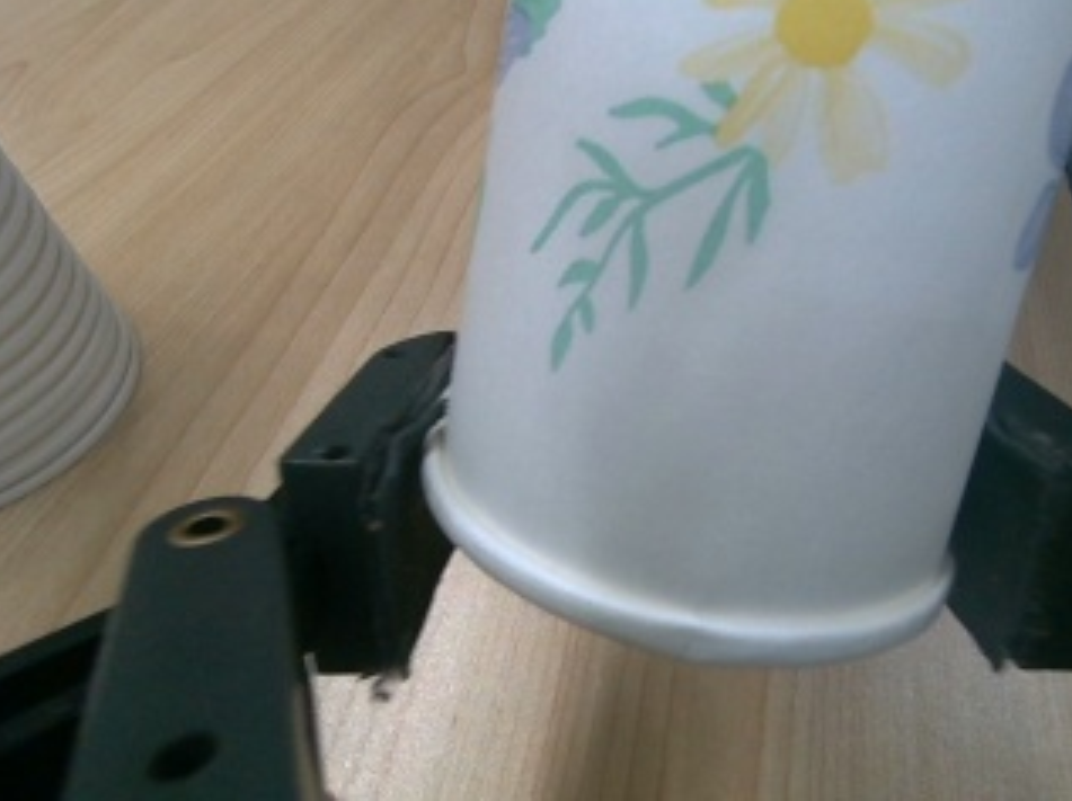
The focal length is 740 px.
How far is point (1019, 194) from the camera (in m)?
0.063
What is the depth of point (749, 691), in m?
0.143
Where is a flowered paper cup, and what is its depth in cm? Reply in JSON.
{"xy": [728, 312], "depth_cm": 6.1}
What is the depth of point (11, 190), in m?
0.146
